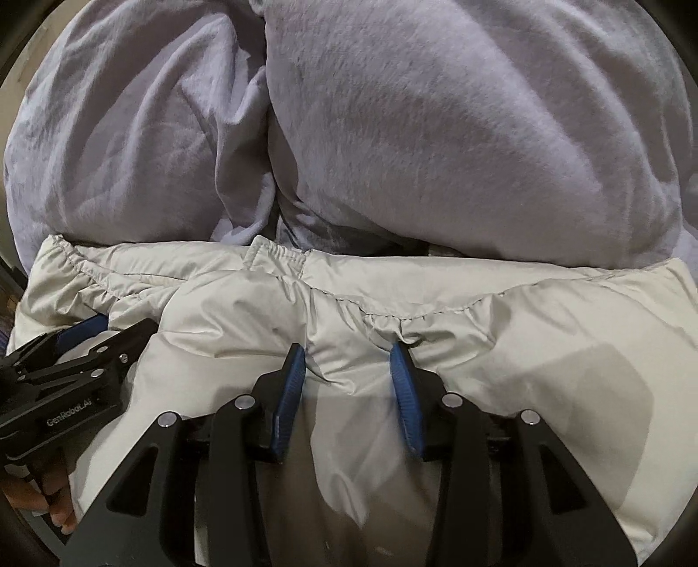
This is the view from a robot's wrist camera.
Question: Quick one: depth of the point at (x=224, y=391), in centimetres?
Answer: Roughly 9 cm from the viewpoint.

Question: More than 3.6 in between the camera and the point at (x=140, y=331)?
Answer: Yes

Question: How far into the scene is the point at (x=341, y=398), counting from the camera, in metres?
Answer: 0.10 m or so.

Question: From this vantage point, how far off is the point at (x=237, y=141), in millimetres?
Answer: The camera is 132 mm from the point at (x=237, y=141).

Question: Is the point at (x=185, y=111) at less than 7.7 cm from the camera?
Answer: No

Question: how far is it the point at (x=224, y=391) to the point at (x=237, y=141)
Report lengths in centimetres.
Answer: Looks like 13 cm.

